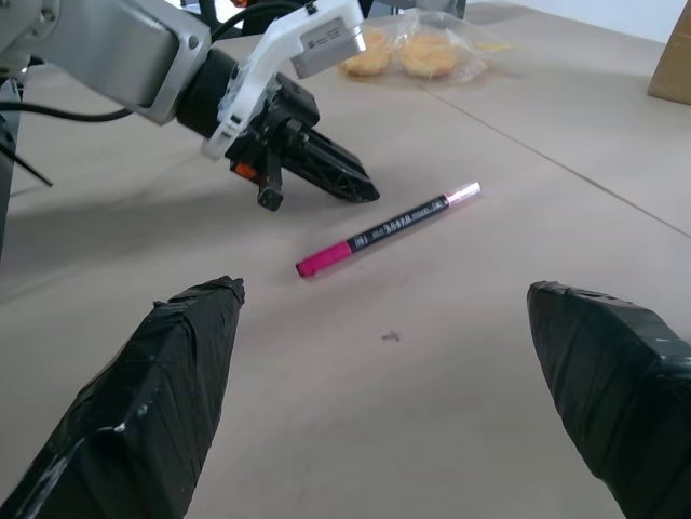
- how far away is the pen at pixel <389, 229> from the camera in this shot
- Approx. 0.264 meters.
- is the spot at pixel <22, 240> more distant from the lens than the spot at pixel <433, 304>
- Yes.
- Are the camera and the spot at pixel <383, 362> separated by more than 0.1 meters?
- Yes.
